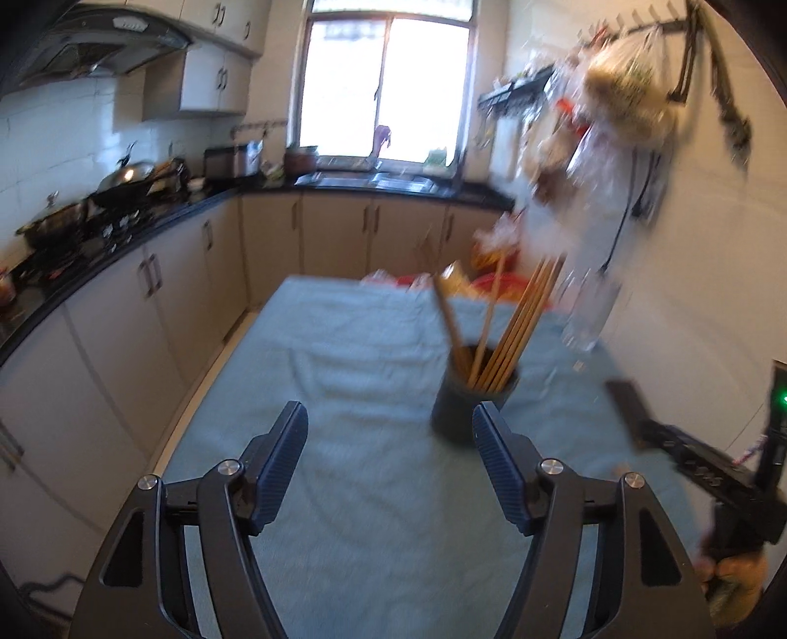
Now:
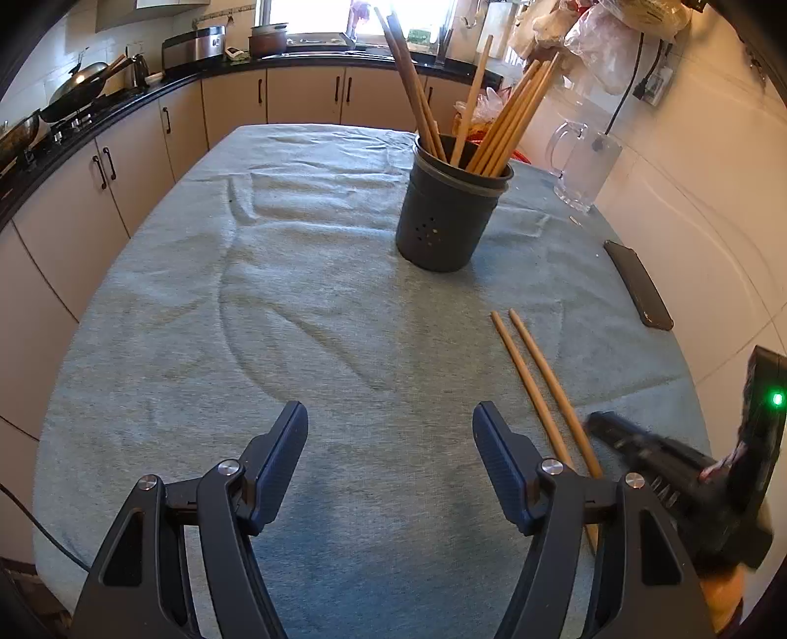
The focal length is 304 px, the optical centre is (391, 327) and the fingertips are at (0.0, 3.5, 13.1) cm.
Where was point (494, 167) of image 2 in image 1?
[505, 370]
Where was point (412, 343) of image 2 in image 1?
[443, 504]
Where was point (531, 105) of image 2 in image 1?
[538, 310]
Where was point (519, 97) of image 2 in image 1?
[526, 302]
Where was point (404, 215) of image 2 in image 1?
[437, 408]
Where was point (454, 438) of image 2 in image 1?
[472, 565]
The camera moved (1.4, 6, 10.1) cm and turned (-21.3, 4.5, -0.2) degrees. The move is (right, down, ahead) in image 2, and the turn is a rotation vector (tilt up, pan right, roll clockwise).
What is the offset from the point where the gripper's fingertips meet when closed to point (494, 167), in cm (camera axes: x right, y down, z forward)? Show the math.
Match in image 1: (505, 370)
Lens distortion: too large to triangulate
Depth by eye: about 21.3 cm
Right of the camera: about 8.5 cm
Down from the camera: about -13.1 cm
From the fingertips = (right, down, depth) - fingertips = (8.5, -13.1, 21.3) - (0.0, 3.5, 13.1) = (8.5, -16.6, 8.2) cm
Is that point where the fingertips would close? no
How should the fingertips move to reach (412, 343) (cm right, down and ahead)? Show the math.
Match in image 1: (443, 504)
Lens distortion: too large to triangulate
Depth by eye: about 21.6 cm
Right of the camera = (x - centre x) * depth / focal length = (412 - 391) * 21.6 / 304 = 1.5 cm
Down from the camera = (y - centre y) * depth / focal length = (343 - 327) * 21.6 / 304 = 1.1 cm
From the fingertips = (right, down, depth) - fingertips = (1.5, 1.1, 21.6) - (0.0, 3.5, 13.1) = (1.5, -2.4, 8.5) cm
Is that point where the fingertips would close? no
